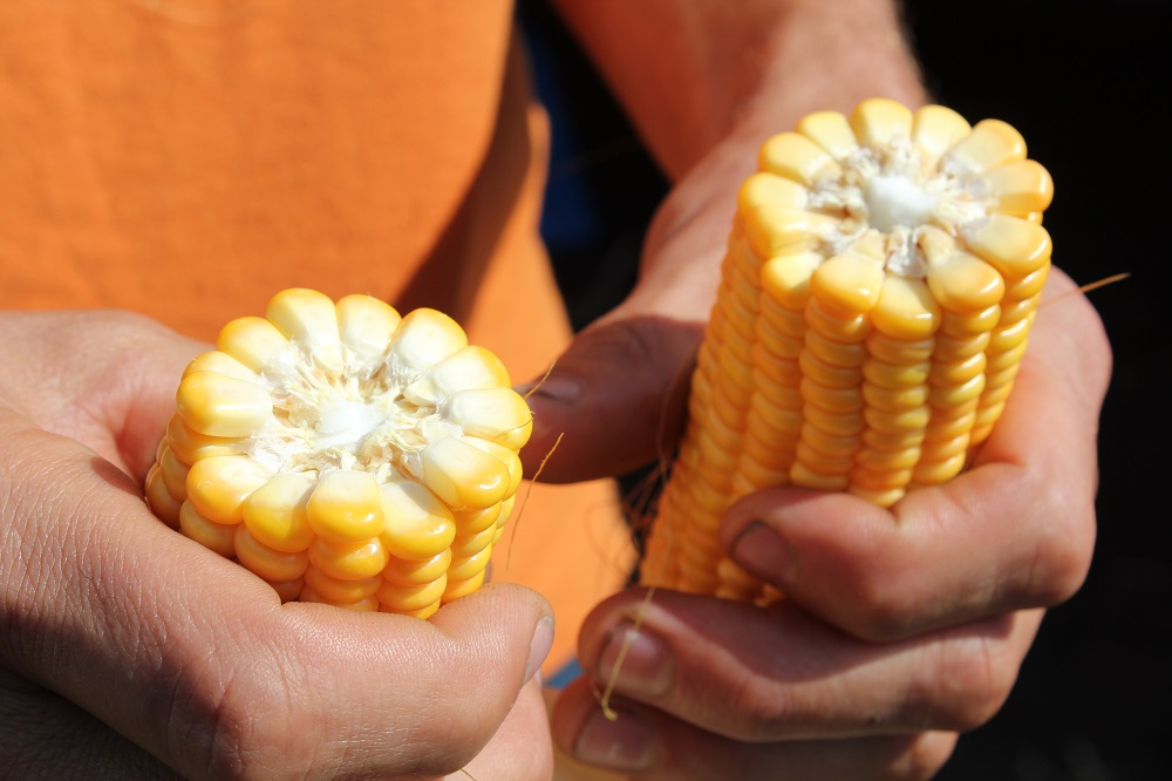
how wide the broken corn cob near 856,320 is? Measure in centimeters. 4.8 centimetres.
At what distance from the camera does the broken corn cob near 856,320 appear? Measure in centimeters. 23.6 centimetres.
